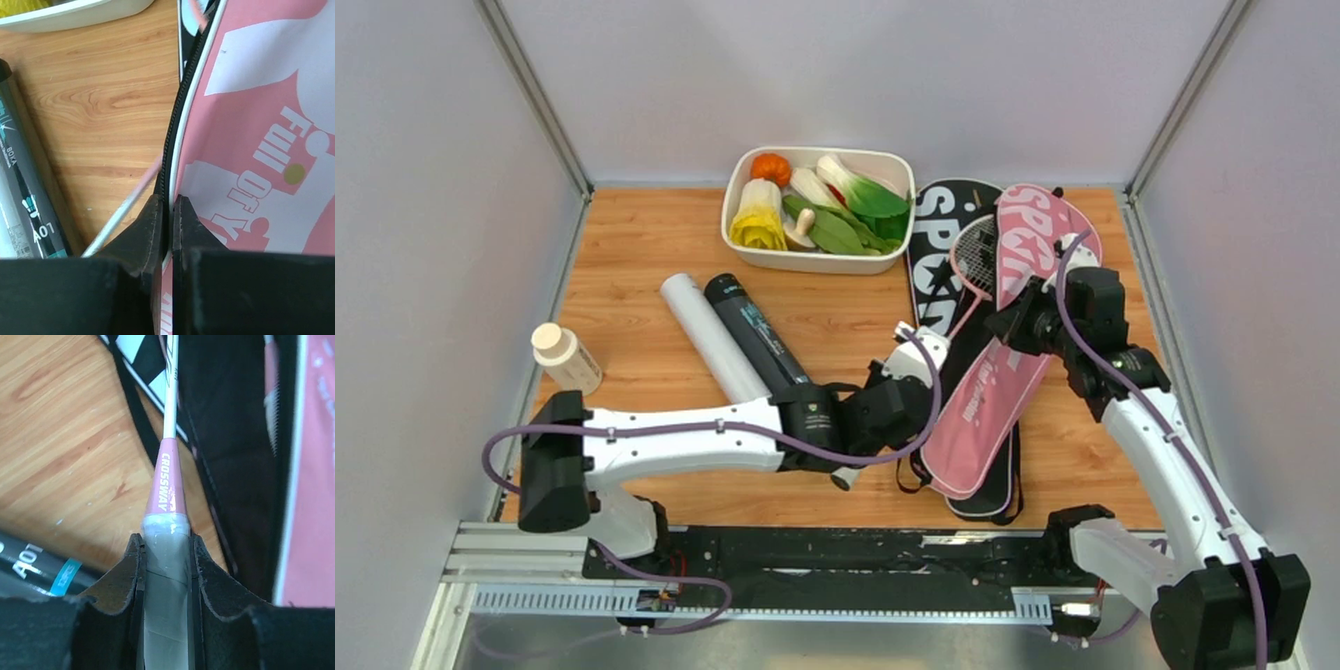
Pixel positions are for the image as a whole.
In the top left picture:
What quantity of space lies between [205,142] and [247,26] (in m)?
0.056

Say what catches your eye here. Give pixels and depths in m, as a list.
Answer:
- racquet shaft [122,212]: 0.394 m

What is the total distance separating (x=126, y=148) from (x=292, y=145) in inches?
10.14

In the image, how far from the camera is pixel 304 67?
0.156 m

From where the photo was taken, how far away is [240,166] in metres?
0.157

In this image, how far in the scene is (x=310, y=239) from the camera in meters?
0.189

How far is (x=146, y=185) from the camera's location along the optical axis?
37.5cm

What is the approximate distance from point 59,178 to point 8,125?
0.341 feet

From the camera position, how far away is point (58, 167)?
456mm

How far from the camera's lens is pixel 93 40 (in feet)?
1.406

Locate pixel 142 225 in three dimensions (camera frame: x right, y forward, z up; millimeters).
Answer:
(-8, 102, -20)

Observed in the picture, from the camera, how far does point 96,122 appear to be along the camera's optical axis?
42.1cm

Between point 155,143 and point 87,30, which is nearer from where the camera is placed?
point 155,143

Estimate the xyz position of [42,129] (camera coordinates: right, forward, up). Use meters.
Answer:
(-0.199, 0.477, 0.061)

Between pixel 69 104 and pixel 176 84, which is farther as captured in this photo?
pixel 69 104

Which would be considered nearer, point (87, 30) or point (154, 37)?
point (154, 37)

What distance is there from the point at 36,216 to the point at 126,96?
0.647 feet

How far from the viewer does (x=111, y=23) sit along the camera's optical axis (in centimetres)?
41.3
